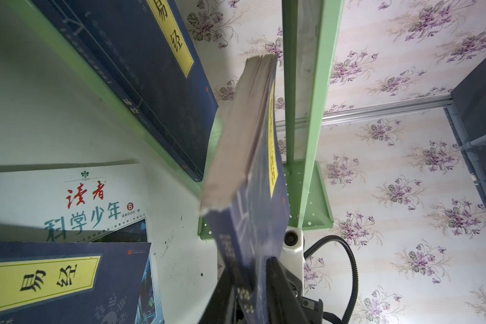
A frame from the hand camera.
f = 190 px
Q: left or right to line up w/ the small navy book near (64, 286)?
A: Left
Q: If we only count the gripper's forward direction, how far is the small navy book near (64, 286) from the fingertips, in cm? Write numbers in words.
A: Five centimetres
Q: Do the fingers need to come up or go down in the wrist cam's view to aim at the small navy book near (64, 286)?
A: Down
